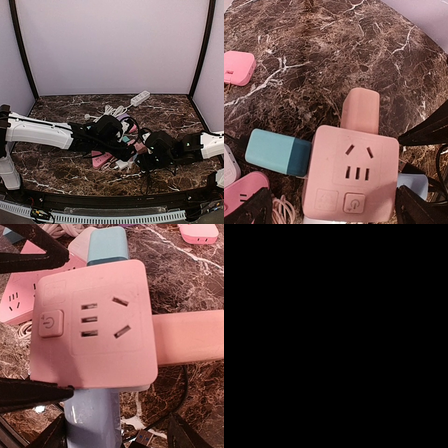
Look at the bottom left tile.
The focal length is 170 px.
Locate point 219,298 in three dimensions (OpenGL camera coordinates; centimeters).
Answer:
(13.0, 4.6, -17.5)

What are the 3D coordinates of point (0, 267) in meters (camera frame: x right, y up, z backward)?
(-0.080, 0.049, -0.098)

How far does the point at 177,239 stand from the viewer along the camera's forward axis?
0.204m

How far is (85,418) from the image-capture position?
76 mm

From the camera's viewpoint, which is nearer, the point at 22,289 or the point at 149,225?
the point at 22,289

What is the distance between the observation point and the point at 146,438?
0.388 feet

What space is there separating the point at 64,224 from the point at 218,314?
23.5 centimetres

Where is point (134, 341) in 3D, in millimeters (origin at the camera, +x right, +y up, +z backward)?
(9, -2, -68)

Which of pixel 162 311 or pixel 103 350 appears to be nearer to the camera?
pixel 103 350

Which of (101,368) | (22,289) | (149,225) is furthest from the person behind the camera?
(149,225)

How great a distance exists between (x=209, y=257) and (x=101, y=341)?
0.691ft

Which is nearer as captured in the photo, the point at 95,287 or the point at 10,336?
the point at 95,287

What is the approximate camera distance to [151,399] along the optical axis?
16.8 cm

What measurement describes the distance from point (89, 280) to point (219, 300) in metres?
0.171

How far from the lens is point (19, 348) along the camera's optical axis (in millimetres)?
214

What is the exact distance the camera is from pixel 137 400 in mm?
171

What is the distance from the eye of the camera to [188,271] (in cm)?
19.0

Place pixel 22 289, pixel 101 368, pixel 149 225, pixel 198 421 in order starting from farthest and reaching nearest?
1. pixel 149 225
2. pixel 22 289
3. pixel 198 421
4. pixel 101 368

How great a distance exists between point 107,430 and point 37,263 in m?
0.112

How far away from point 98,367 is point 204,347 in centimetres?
5.2

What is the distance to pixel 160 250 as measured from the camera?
20.4 centimetres

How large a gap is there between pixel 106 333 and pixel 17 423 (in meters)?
0.214

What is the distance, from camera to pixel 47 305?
3.13 inches
